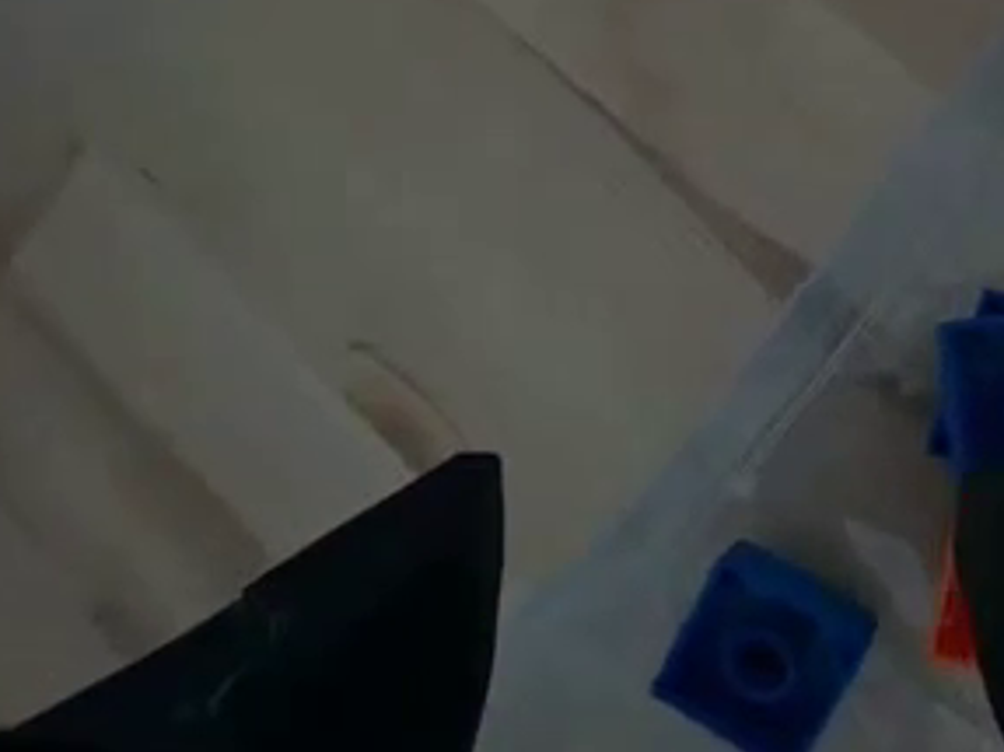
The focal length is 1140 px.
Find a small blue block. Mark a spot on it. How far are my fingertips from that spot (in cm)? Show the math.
Where the fingertips would meet: pixel (745, 496), depth ≈ 10.9 cm
Small blue block: pixel (771, 648), depth ≈ 21.8 cm
Ahead = object depth - fingertip depth = 21.8 - 10.9 = 10.9 cm
Right of the fingertips ≈ 1.6 cm
Down from the fingertips ≈ 4.8 cm
Straight-line distance = √(ahead² + right² + down²) = √(10.9² + 1.6² + 4.8²) = 12.0 cm
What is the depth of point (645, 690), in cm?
24.8
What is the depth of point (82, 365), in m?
0.291
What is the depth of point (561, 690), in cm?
25.3
